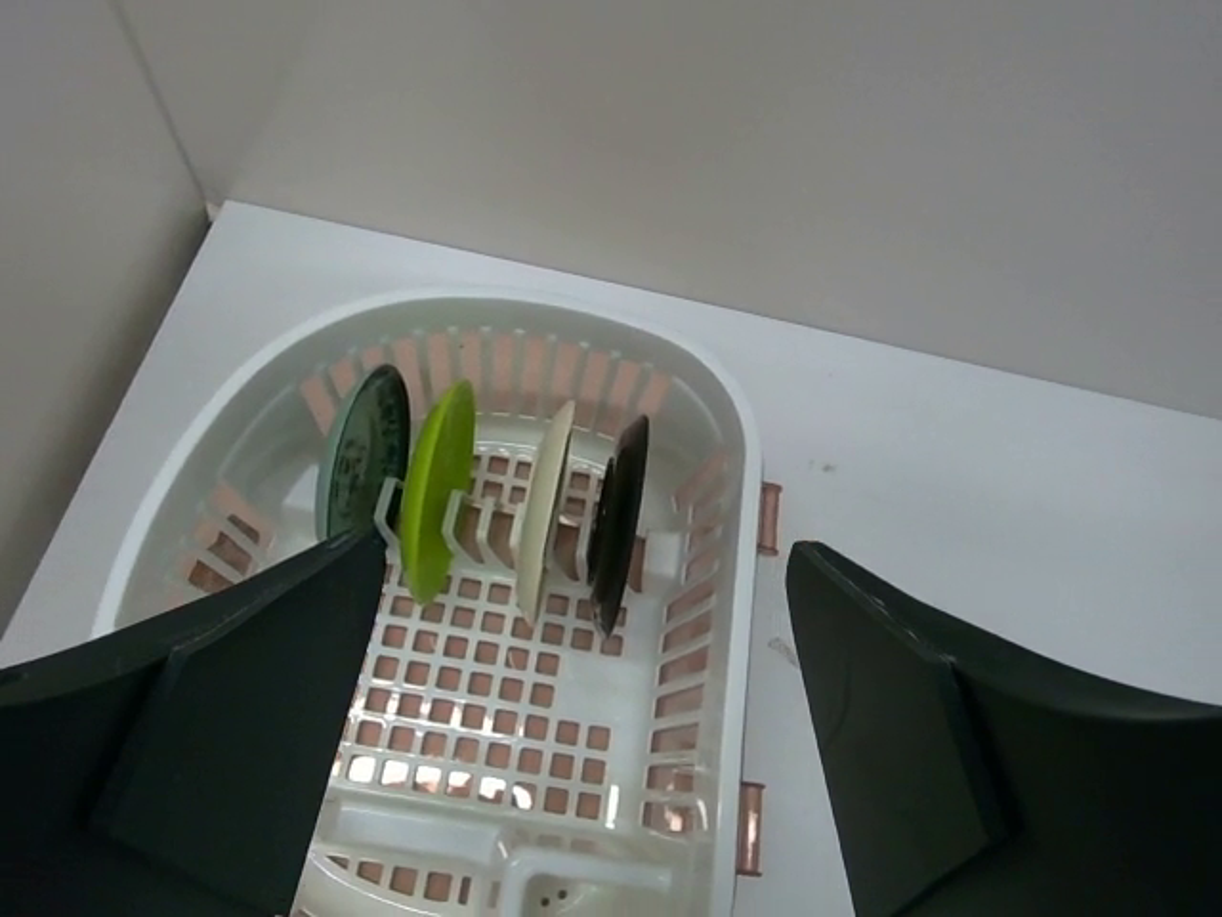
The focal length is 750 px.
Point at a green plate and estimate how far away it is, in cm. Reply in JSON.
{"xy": [440, 472], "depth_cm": 46.2}
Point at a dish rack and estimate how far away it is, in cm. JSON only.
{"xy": [545, 768], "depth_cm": 50.5}
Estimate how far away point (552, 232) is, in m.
0.651
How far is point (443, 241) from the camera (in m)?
0.681
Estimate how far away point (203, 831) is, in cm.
8.7
